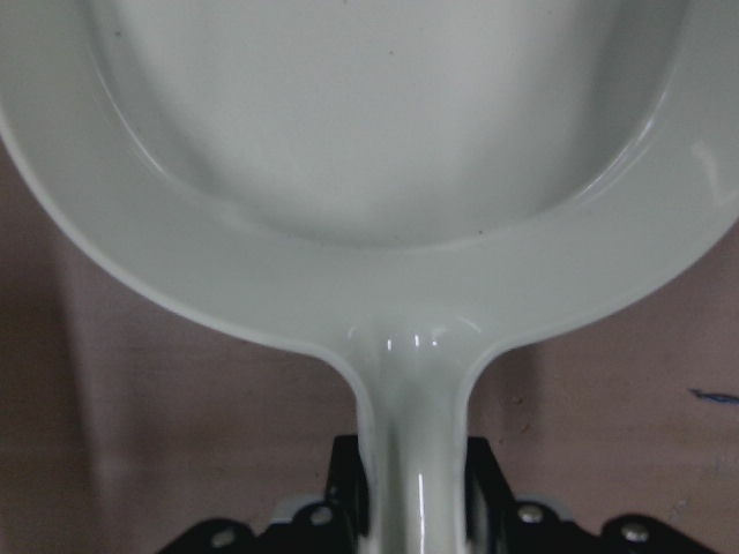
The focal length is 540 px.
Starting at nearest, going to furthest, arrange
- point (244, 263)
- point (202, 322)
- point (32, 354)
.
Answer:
point (202, 322) → point (244, 263) → point (32, 354)

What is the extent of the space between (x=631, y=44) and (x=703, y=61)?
0.023 m

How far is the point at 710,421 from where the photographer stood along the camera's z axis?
25.3 cm

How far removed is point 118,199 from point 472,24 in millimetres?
127

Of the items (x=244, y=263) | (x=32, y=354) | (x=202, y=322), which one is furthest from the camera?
(x=32, y=354)

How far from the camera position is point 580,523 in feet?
0.864

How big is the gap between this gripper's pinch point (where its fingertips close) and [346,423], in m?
0.095

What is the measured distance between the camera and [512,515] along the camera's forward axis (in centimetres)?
11.2

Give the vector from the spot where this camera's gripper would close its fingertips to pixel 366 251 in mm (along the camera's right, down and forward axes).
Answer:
(-14, -67, 38)

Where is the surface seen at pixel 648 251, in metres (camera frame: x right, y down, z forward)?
(0.077, -0.007, 0.150)

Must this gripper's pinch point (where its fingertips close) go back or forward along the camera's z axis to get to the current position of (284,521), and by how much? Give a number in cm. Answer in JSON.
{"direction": "back", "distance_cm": 3.5}

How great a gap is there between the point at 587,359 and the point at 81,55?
0.764 feet

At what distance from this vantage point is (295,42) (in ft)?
0.592

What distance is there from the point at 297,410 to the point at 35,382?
121mm

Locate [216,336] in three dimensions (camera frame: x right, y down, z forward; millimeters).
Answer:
(-70, 27, 243)

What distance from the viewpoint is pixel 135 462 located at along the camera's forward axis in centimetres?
25.5

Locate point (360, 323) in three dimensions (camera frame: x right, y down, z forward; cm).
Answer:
(-0.3, 1.4, 15.8)

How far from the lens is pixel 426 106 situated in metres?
0.186

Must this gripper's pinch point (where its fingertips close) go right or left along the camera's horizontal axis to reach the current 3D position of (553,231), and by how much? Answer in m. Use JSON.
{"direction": "right", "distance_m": 0.051}

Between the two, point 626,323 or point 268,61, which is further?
point 626,323

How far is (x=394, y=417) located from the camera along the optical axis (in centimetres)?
14.7

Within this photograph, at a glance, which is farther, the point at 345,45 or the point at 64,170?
the point at 345,45

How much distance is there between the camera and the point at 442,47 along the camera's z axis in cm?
18.1

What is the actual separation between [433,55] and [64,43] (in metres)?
0.116

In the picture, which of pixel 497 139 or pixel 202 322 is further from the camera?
pixel 497 139

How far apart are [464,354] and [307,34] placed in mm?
118

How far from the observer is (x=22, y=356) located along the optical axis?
0.244 metres
